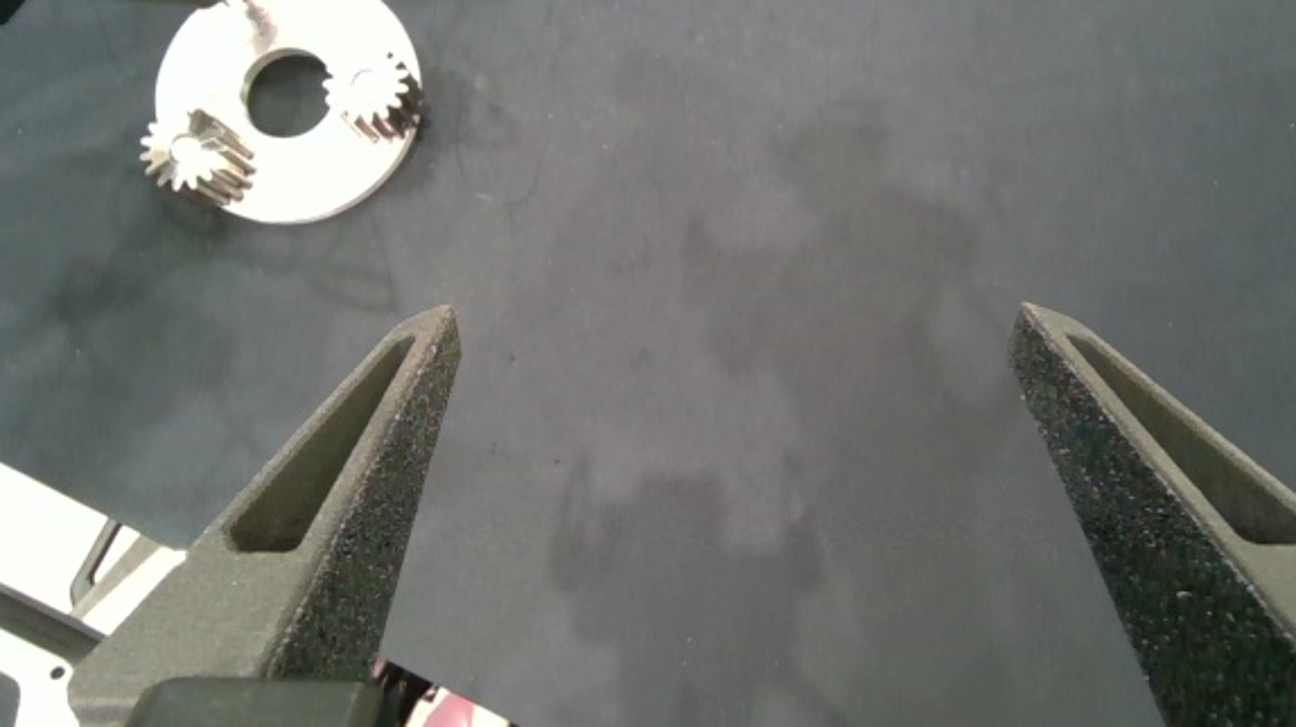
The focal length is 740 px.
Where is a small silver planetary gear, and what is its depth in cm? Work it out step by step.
Location: (303, 177)
Endpoints: (165, 61), (417, 133)
Apparent size = sqrt((417 - 165)^2 + (133 - 61)^2) = 262 px
Actual size ≈ 14.0 cm
Distance from the camera = focal length * actual size / apparent size = 740 * 14.0 / 262 = 39.5 cm
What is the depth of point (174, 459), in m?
0.366
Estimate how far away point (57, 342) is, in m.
0.374
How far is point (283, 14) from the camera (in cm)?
38.7
